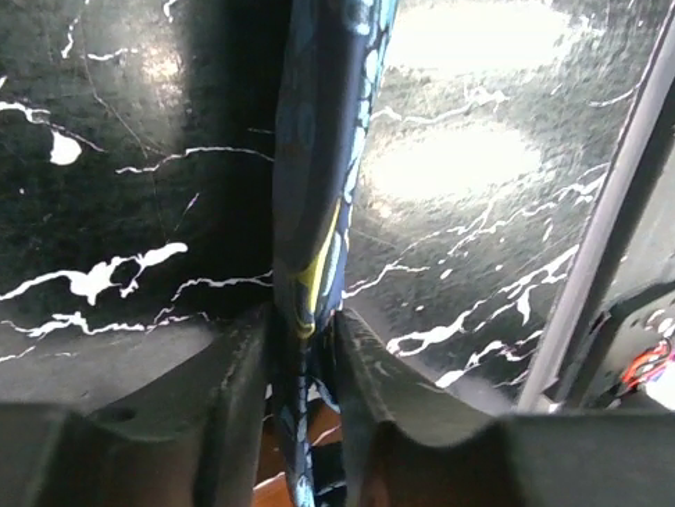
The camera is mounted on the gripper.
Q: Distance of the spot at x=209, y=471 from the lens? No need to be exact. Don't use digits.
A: seven centimetres
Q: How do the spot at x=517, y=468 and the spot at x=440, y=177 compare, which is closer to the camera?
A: the spot at x=517, y=468
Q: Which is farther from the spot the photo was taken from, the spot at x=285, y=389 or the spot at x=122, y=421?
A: the spot at x=285, y=389
